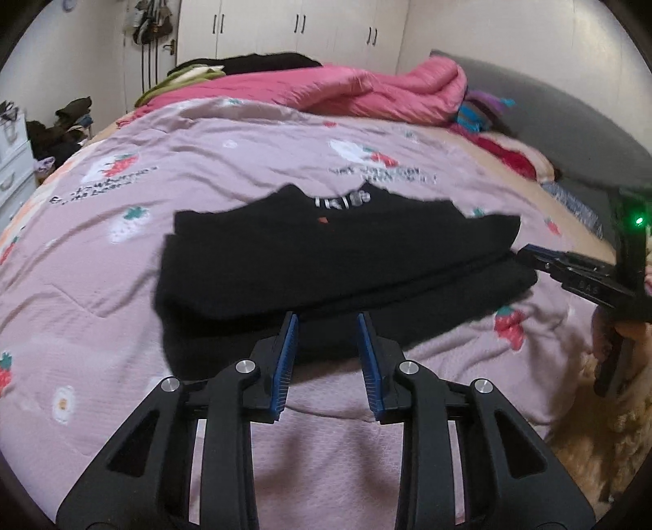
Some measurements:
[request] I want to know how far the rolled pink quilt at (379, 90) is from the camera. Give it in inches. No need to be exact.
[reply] 37
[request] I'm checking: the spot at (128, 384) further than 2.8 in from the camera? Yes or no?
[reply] yes
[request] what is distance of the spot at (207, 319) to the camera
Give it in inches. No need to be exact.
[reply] 6
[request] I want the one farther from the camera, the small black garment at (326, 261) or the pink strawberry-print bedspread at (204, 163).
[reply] pink strawberry-print bedspread
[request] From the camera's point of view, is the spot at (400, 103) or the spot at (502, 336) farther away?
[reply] spot at (400, 103)
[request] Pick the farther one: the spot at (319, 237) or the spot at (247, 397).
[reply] spot at (319, 237)
